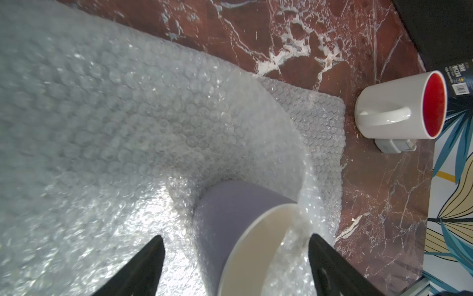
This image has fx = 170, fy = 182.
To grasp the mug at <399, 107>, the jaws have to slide right.
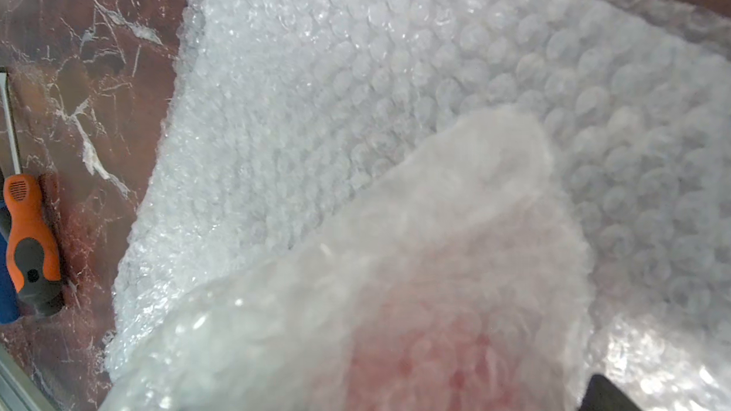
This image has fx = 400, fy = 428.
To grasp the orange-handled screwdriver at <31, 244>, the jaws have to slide left.
